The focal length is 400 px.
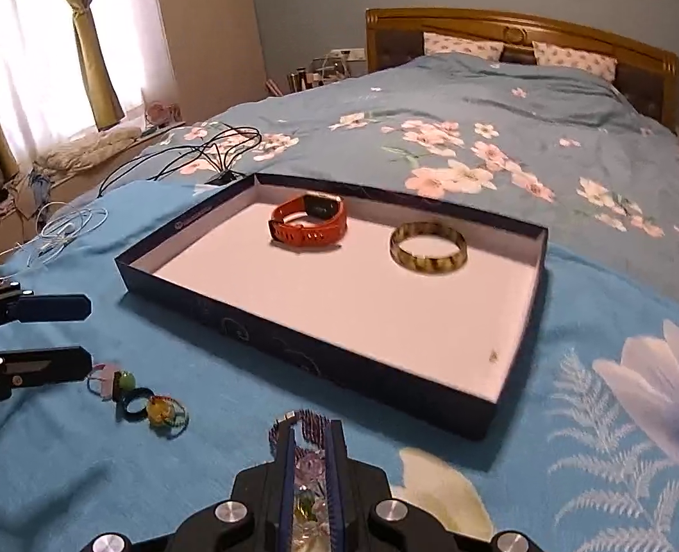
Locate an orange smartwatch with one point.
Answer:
(310, 222)

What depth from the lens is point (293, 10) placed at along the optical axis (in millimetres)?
2348

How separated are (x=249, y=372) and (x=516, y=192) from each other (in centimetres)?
51.0

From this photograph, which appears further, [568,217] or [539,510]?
[568,217]

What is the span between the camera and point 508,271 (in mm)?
284

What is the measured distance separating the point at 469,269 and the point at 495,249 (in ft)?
0.123

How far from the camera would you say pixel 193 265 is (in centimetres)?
32.5

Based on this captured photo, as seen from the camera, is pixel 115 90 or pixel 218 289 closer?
pixel 218 289

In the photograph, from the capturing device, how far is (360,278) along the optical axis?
0.288 metres

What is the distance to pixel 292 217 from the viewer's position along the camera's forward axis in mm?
376

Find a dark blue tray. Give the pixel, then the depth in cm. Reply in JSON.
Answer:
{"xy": [304, 357], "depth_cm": 20.9}

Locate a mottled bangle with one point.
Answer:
[428,250]

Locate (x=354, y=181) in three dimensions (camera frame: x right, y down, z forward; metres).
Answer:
(0.023, -0.141, 0.577)

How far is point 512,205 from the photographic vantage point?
1.714ft

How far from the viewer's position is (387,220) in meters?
0.350

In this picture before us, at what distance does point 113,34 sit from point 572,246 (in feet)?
9.319

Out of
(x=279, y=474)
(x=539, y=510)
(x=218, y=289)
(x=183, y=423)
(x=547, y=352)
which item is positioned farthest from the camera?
(x=218, y=289)

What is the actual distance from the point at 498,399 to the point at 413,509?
0.097 m

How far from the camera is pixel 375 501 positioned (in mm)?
79

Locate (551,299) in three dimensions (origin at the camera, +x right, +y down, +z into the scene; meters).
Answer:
(0.151, 0.011, 0.253)
